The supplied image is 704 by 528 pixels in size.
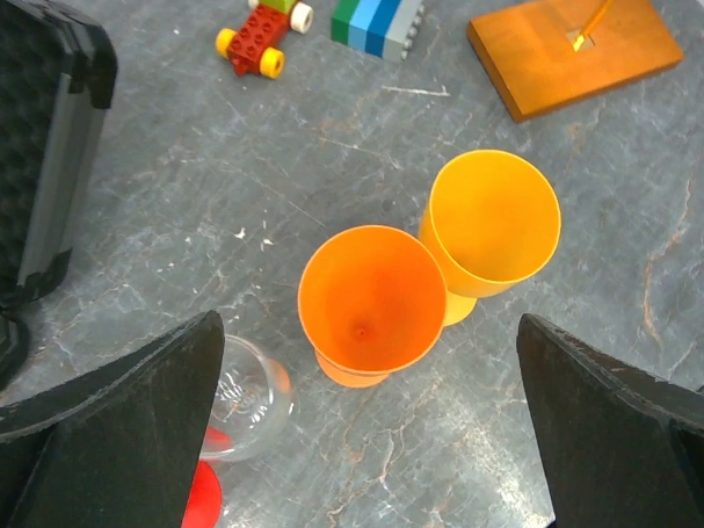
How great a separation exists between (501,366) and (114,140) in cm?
41.0

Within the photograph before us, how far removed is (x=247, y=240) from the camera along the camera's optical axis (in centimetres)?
45.5

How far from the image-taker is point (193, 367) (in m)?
0.13

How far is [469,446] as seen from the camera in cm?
41.0

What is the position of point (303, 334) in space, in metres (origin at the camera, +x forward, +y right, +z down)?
(0.432, -0.041, 0.061)

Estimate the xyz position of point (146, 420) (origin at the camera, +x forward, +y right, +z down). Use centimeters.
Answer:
(10.0, -4.0, 3.1)

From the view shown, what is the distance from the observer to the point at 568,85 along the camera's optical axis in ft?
1.65

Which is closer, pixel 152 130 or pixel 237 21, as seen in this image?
pixel 152 130

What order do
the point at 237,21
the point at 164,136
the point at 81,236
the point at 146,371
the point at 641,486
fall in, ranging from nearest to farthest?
the point at 641,486 < the point at 146,371 < the point at 81,236 < the point at 164,136 < the point at 237,21

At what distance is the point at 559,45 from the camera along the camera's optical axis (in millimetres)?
515

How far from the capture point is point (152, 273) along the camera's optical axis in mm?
442

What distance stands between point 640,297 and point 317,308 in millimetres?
327

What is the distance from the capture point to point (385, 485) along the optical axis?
15.68 inches

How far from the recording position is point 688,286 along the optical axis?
1.517 ft

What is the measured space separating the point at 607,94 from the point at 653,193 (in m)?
0.12

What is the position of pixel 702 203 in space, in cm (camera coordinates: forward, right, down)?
(49.1, 35.9, -6.2)

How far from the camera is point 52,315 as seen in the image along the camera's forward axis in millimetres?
427

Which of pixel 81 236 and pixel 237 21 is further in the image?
pixel 237 21

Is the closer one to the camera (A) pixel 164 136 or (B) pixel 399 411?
(B) pixel 399 411

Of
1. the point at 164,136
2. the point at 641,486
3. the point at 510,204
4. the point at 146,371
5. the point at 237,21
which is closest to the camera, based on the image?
the point at 641,486

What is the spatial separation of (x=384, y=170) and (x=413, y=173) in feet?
0.09

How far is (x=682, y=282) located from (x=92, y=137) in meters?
0.52

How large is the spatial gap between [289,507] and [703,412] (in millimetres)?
372
